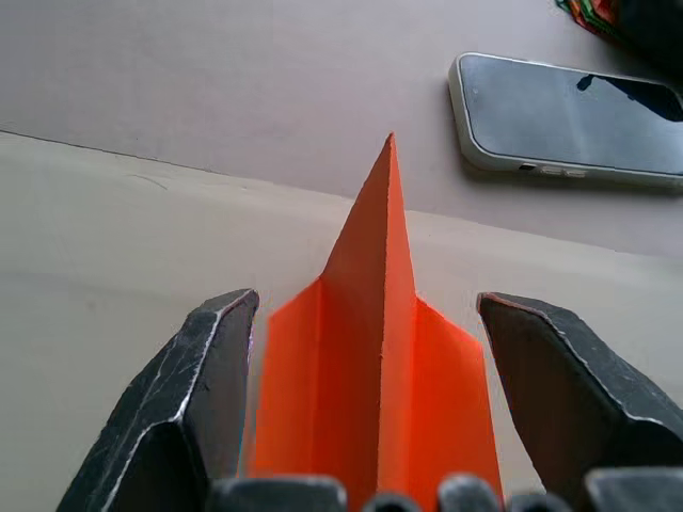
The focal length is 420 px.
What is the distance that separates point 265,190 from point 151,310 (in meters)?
0.06

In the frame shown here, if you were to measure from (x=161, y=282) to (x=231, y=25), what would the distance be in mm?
138

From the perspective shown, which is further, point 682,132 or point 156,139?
point 682,132

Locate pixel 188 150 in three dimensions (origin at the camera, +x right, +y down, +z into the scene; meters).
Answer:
(-0.063, -0.042, 0.170)

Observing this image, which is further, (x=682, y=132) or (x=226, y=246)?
(x=682, y=132)

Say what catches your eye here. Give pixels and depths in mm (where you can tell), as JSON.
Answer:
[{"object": "paper airplane", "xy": [374, 353]}, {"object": "phone", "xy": [576, 118], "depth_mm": 202}]

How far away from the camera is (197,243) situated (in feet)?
0.48

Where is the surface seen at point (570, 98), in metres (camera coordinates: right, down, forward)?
(0.115, -0.078, 0.207)

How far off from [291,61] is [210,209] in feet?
0.31

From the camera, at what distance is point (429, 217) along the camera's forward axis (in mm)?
167

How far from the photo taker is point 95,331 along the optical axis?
0.425 feet

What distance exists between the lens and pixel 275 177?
0.17m

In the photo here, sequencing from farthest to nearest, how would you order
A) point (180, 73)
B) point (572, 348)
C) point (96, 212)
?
point (180, 73), point (96, 212), point (572, 348)

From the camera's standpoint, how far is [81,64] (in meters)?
0.18

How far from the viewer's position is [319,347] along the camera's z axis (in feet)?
0.45

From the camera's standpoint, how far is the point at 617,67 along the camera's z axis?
10.04 inches

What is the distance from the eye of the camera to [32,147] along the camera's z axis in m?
0.14

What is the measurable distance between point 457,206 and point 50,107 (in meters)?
0.17
